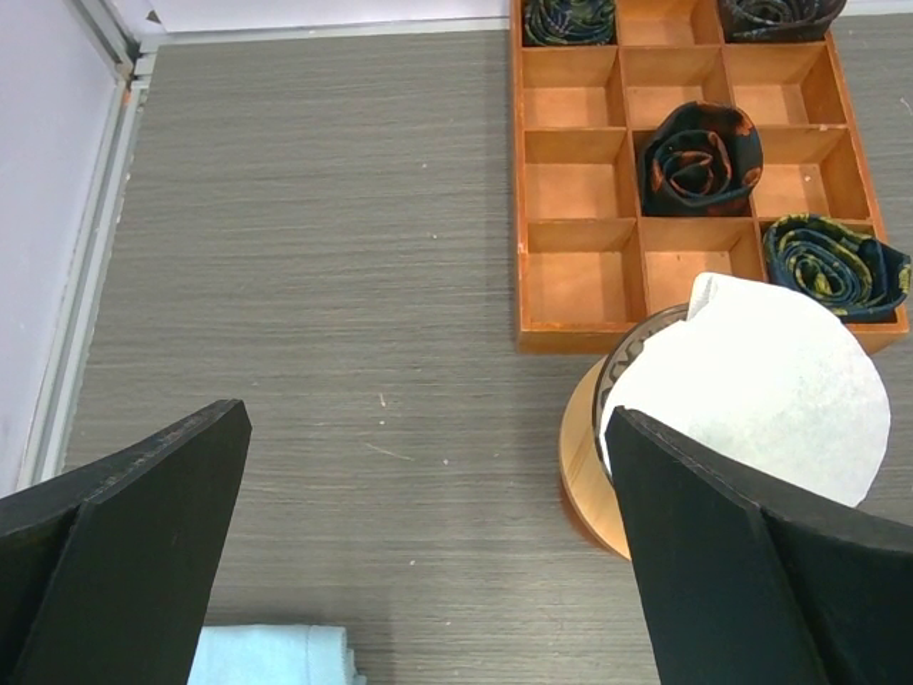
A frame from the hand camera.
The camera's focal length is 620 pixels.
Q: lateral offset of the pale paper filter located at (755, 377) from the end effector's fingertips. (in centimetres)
Around 12.6 centimetres right.

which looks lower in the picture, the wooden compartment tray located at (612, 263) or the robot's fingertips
The robot's fingertips are lower in the picture.

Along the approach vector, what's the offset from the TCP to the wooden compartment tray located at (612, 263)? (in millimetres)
283 millimetres along the approach axis.

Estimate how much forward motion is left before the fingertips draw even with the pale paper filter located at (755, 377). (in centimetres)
The pale paper filter located at (755, 377): 5.9 centimetres.

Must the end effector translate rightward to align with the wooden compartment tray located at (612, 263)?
Yes

